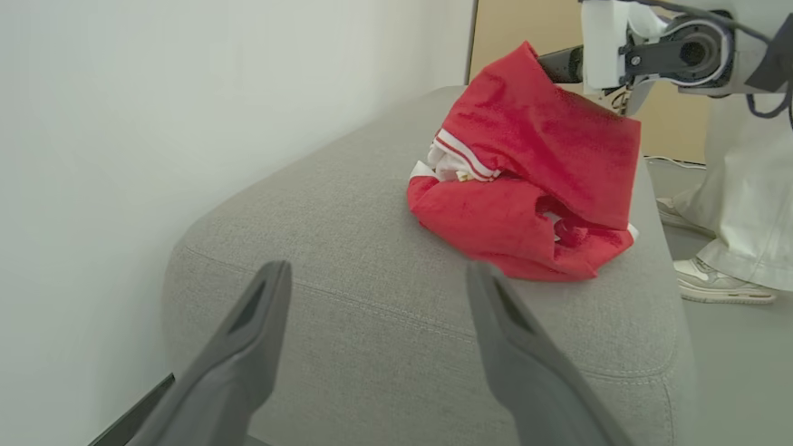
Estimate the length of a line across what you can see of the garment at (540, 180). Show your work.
Actual size ≈ 20.6 cm
Edge pixels: (448, 115), (630, 245)
Size in pixels = √((630 − 448)² + (245 − 115)²) = 224 px
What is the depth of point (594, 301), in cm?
37.2
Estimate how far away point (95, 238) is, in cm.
51.3
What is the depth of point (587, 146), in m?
0.365
